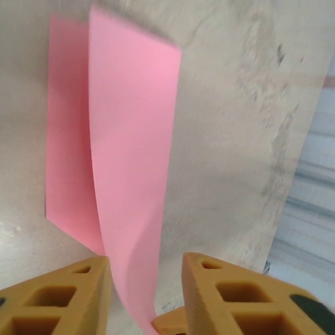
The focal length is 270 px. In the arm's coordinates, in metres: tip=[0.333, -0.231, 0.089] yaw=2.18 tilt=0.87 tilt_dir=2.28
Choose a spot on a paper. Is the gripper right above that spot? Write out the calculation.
Paper: pixel (130, 139)
Spot straight below the gripper: (34, 197)
Offset right in the picture ~ 0.068 m
Offset up in the picture ~ 0.016 m
Picture right, in the arm's axes = (cos(yaw), sin(yaw)) = (cos(2.18), sin(2.18)) = (-0.572, 0.820)
Picture up, in the arm's axes = (-sin(yaw), cos(yaw)) = (-0.820, -0.572)
Move = offset right * picture right + offset up * picture up = 0.068 * (-0.572, 0.820) + 0.016 * (-0.820, -0.572) = (-0.052, 0.047) m
New position = tip + move = (0.333, -0.231) + (-0.052, 0.047) = (0.281, -0.184) m
Length of the move = sqrt((-0.052)**2 + 0.047**2) = 0.070 m
Lined up (within 0.02 m)? 0.070 >= 0.02, so no
